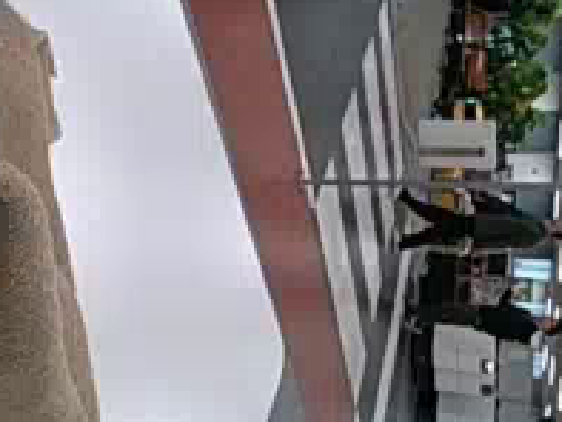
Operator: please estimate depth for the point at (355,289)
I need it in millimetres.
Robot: 5237
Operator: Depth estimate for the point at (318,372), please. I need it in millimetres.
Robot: 4235
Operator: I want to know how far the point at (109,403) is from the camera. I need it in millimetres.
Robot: 481
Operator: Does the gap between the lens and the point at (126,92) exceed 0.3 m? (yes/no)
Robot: Yes.
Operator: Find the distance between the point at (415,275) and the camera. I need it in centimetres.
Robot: 867.5
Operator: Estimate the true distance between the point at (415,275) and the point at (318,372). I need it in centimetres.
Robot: 470.3
